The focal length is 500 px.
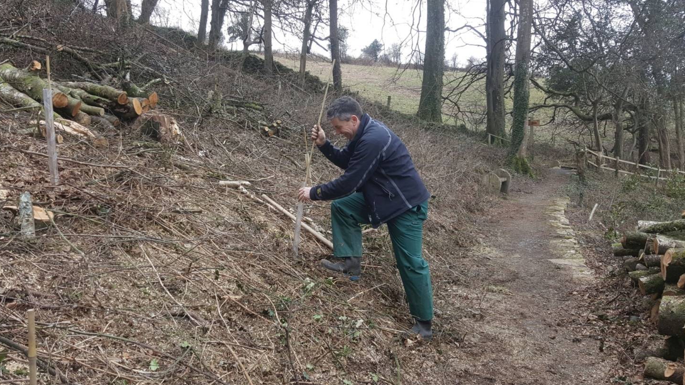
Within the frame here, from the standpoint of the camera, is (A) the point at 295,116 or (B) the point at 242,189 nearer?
(B) the point at 242,189

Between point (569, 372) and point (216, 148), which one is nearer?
point (569, 372)

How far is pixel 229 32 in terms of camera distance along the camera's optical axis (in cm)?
1883

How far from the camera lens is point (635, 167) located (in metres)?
18.2

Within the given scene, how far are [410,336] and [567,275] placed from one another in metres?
3.19

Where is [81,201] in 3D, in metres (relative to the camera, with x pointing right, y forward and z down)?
(-2.24, 4.21, 0.08)

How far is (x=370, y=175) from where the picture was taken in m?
4.03

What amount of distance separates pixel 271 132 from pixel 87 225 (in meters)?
5.33

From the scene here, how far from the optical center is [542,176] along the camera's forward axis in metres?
17.0

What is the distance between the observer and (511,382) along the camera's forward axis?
3.78 metres

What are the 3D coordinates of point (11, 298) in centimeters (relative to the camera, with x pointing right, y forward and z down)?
(-194, 287, 63)

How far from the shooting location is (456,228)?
8347 mm

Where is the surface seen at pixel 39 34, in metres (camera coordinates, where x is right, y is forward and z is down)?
(-4.88, 7.93, -2.55)

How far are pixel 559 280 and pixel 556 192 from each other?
27.3 feet

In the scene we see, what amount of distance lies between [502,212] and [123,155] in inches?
308

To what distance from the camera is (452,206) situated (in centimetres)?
950

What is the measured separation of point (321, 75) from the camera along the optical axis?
22996 mm

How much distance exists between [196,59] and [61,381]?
9673mm

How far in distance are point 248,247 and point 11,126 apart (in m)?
3.06

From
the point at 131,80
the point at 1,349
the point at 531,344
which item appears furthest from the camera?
the point at 131,80

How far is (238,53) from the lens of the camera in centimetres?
1506

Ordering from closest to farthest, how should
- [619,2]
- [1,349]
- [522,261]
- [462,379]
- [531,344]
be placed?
[1,349], [462,379], [531,344], [522,261], [619,2]

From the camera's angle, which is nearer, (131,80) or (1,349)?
(1,349)
